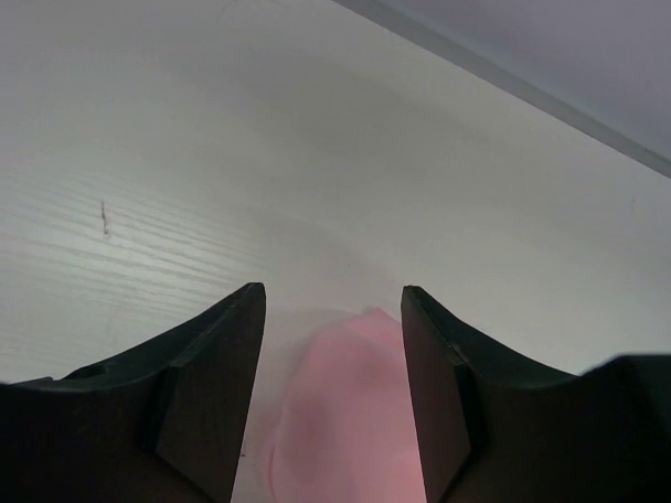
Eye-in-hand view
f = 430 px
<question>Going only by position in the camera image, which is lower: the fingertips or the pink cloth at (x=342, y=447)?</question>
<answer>the pink cloth at (x=342, y=447)</answer>
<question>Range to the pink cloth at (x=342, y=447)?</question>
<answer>23.0 cm</answer>
